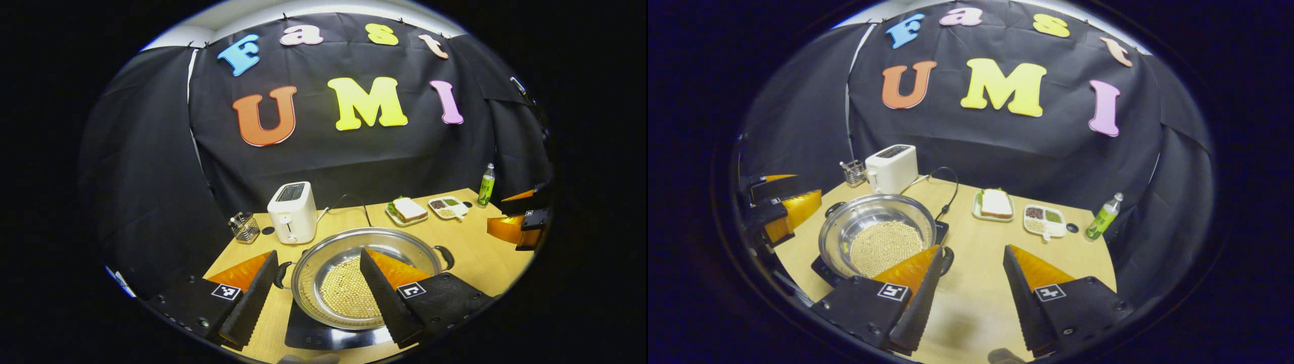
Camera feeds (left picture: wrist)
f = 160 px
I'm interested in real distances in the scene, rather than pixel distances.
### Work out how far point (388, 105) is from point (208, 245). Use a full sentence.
The distance of point (388, 105) from point (208, 245) is about 1.132m.

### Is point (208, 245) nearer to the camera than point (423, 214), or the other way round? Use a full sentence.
Comparing point (423, 214) and point (208, 245), the smaller distance from the camera belongs to point (423, 214).

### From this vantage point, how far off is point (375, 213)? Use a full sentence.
In this image, the depth of point (375, 213) is roughly 0.586m.

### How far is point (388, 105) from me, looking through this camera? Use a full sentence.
The scene depth at point (388, 105) is 0.599m.

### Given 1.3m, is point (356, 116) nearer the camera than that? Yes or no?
Yes

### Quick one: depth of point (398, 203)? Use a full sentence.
Seen from the camera, point (398, 203) lies at a depth of 0.544m.

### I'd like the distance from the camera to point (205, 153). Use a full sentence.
Measured from the camera, point (205, 153) is 0.618m away.

